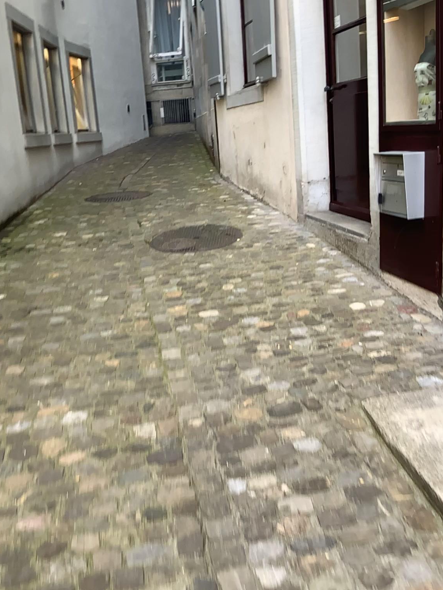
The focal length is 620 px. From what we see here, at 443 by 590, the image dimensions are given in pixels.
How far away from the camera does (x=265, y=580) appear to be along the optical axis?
1673mm

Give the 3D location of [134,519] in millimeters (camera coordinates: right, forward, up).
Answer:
(-268, 1919, -692)

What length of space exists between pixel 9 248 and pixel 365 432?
3.59 metres

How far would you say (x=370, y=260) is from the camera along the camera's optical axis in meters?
3.64

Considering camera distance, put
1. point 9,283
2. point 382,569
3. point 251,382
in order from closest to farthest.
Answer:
point 382,569
point 251,382
point 9,283

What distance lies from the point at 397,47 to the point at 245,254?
1615mm

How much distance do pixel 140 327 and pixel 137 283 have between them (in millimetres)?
681

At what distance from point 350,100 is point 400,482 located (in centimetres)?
316

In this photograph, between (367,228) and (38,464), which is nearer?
(38,464)

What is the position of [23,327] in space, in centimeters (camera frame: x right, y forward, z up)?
(-108, 337, -18)

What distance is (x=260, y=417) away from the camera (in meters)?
2.38

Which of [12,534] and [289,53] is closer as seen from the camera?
[12,534]

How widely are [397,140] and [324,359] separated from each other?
4.06 feet

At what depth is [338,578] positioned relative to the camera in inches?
65.6

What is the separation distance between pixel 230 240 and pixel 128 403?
2.27 metres

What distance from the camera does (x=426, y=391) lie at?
7.90 feet

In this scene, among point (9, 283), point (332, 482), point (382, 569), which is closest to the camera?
point (382, 569)

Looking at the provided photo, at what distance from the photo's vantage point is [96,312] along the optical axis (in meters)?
3.49

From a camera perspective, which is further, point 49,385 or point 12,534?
point 49,385

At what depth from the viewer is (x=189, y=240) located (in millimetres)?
4688

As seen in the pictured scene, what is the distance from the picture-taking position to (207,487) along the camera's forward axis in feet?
6.67

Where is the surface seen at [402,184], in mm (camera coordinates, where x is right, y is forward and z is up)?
(903, 3114, 551)

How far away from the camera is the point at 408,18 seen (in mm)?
3167
